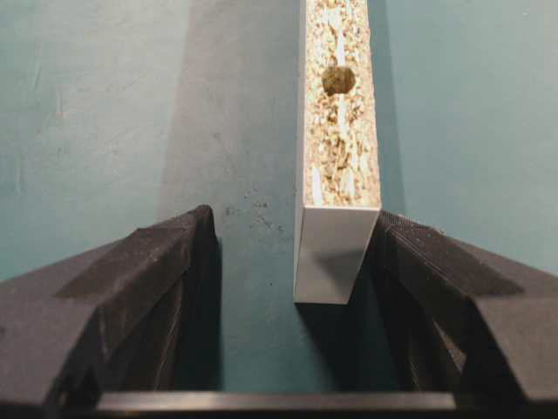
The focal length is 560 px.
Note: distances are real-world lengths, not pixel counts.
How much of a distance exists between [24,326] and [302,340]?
0.232ft

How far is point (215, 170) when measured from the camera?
15.0cm

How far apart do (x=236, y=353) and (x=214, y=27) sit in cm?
10.2

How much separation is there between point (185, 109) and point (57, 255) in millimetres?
54

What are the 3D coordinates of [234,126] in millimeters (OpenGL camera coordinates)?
(-10, 23, -157)

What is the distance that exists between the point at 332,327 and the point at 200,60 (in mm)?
89

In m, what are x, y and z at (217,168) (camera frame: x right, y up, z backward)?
(-0.014, 0.010, -0.151)

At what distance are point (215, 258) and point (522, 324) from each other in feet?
0.268

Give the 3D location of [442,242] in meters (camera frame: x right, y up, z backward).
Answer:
(0.036, -0.007, -0.113)

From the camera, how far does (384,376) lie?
12.5 cm

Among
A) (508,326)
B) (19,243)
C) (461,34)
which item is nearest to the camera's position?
(508,326)

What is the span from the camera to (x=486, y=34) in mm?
174

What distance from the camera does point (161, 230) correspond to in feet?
0.399

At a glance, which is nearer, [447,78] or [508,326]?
[508,326]

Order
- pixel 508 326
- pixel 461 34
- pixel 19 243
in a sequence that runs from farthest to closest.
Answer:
pixel 461 34, pixel 19 243, pixel 508 326

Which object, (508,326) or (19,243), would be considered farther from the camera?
(19,243)

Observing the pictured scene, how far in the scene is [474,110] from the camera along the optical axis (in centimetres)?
16.0

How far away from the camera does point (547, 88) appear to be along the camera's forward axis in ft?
0.538

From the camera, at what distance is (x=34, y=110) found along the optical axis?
0.159m

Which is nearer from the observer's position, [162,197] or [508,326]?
[508,326]

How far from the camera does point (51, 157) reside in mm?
152

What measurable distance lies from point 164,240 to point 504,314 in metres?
0.066

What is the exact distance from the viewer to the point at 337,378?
0.125 metres
